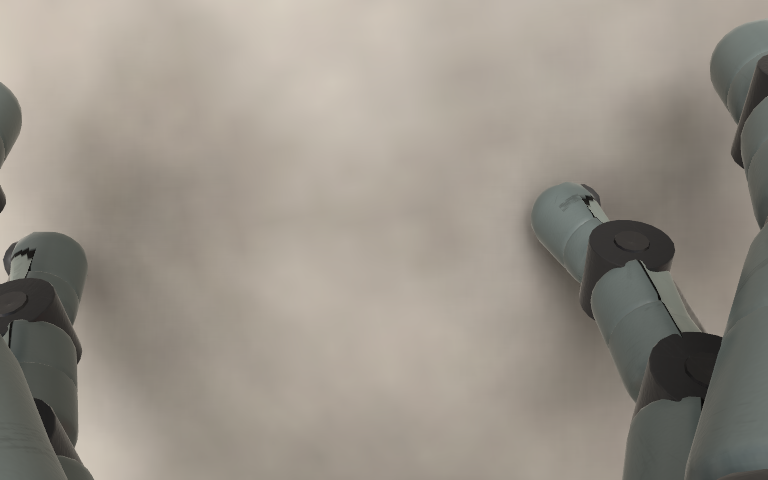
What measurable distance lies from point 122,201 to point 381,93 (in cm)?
7.1

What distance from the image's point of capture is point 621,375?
11.3 cm

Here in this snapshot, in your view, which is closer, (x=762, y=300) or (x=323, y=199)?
(x=762, y=300)

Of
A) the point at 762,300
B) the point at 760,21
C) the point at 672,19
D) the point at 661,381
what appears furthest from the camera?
the point at 672,19

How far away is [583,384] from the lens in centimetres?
16.0

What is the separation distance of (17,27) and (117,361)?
0.089 m

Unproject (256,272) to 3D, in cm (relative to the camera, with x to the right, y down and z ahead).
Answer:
(-3.2, 0.8, 16.4)

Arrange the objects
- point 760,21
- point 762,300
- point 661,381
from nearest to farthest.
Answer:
1. point 762,300
2. point 661,381
3. point 760,21

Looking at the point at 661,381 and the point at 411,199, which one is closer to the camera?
the point at 661,381

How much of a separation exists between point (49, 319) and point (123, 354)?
49 mm

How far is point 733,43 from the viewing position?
0.386ft

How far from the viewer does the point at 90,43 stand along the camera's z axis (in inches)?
6.40

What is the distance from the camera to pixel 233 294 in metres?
0.165

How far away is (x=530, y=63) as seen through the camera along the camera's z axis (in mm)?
155

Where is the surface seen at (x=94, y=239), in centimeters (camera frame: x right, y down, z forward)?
(-7.4, 0.0, 16.6)

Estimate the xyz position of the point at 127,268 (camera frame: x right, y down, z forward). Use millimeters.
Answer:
(-66, 7, 166)

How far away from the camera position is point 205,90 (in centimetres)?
16.1

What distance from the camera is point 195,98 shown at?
0.161 metres

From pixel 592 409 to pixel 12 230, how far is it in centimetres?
15.4

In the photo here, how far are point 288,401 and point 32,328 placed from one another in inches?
2.65

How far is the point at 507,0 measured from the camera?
0.505ft

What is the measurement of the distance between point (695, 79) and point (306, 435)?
129 mm
